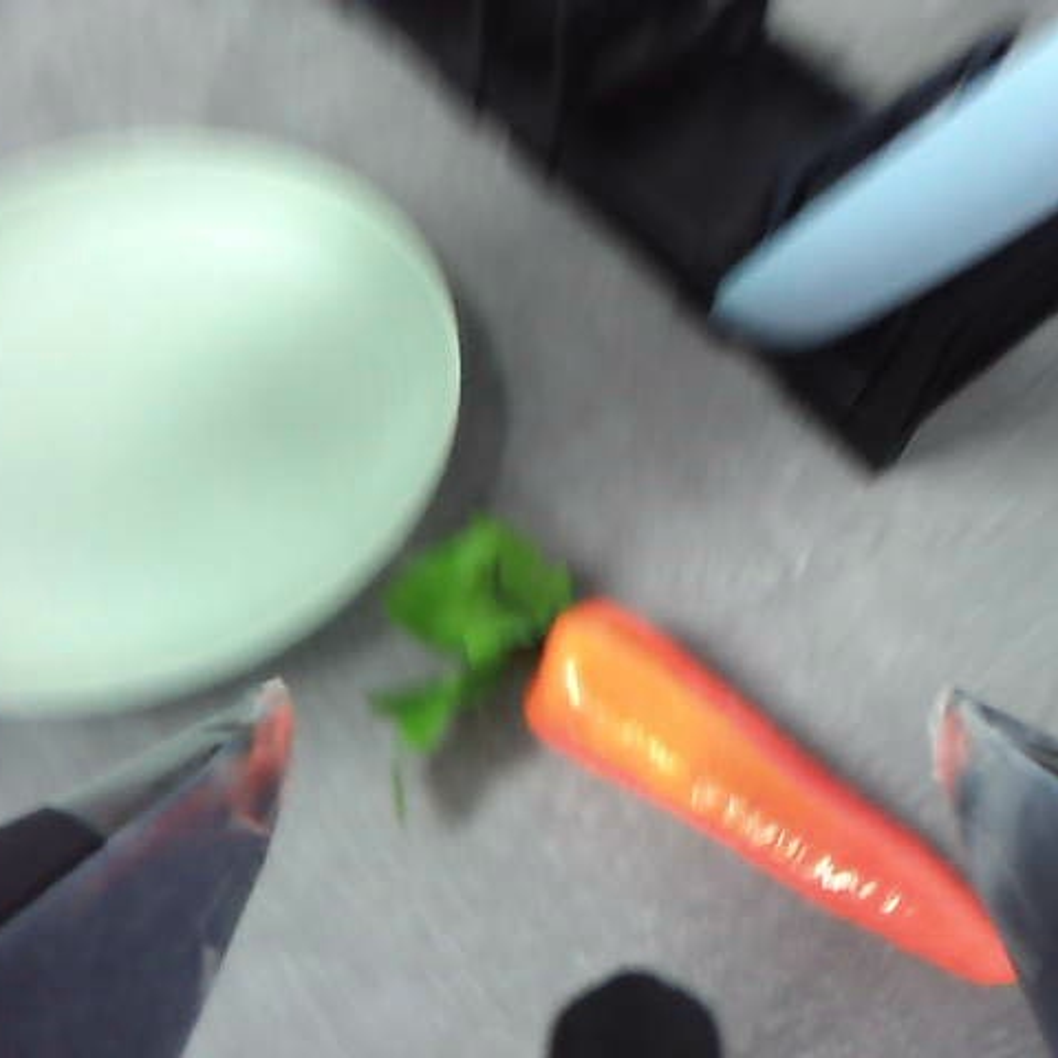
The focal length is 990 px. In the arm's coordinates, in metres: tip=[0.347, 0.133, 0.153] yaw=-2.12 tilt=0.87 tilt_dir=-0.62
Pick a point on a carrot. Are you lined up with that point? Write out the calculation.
Carrot: pixel (618, 695)
Going straight down, the gripper lands at: (566, 885)
Gap right in the image ≈ 0.009 m
Gap up in the image ≈ 0.038 m
Image right, in the arm's axes = (cos(yaw), sin(yaw)) = (cos(-2.12), sin(-2.12)) = (-0.522, -0.853)
Image up, in the arm's axes = (-sin(yaw), cos(yaw)) = (0.853, -0.522)
Move = gap right × image right + gap up × image up = 0.009 × (-0.522, -0.853) + 0.038 × (0.853, -0.522) = (0.028, -0.028) m
Goal = tip + move = (0.347, 0.133) + (0.028, -0.028) = (0.375, 0.105) m
Length of the move = √(0.028² + (-0.028)²) = 0.040 m
Lined up (within 0.02 m)? 0.040 ≥ 0.02, so no
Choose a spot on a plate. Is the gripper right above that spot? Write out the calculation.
Plate: pixel (184, 342)
Going straight down, the gripper lands at: (566, 885)
Gap right in the image ≈ -0.132 m
Gap up in the image ≈ 0.170 m
Image right, in the arm's axes = (cos(yaw), sin(yaw)) = (cos(-2.12), sin(-2.12)) = (-0.522, -0.853)
Image up, in the arm's axes = (-sin(yaw), cos(yaw)) = (0.853, -0.522)
Move = gap right × image right + gap up × image up = -0.132 × (-0.522, -0.853) + 0.170 × (0.853, -0.522) = (0.214, 0.024) m
Goal = tip + move = (0.347, 0.133) + (0.214, 0.024) = (0.561, 0.157) m
Length of the move = √(0.214² + 0.024²) = 0.215 m
Lined up (within 0.02 m)? 0.215 ≥ 0.02, so no
